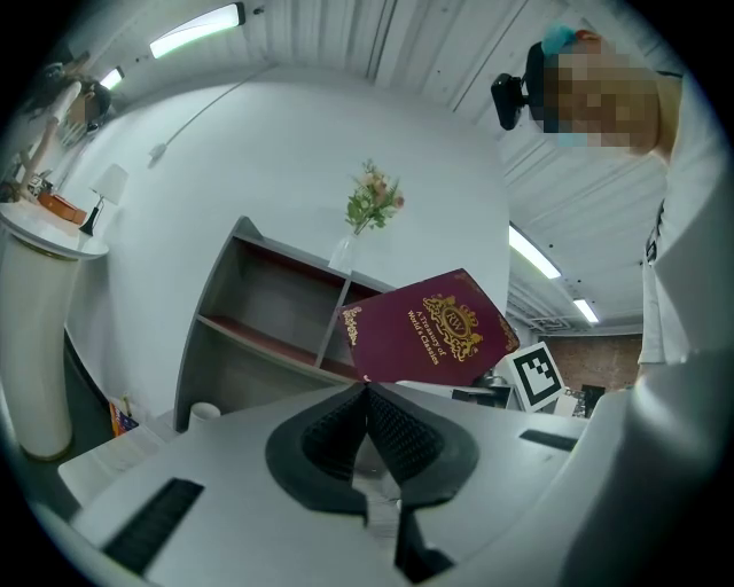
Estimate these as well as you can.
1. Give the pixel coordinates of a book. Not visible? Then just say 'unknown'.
(430,334)
